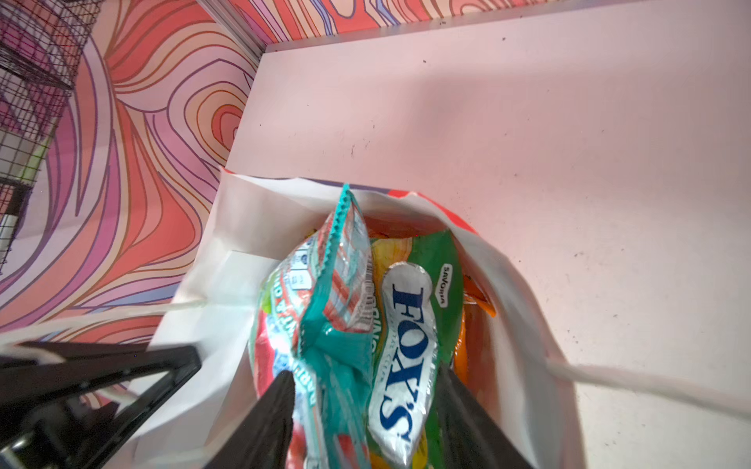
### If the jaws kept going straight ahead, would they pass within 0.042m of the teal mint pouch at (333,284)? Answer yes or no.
Yes

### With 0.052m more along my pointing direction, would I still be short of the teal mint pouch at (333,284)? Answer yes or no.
No

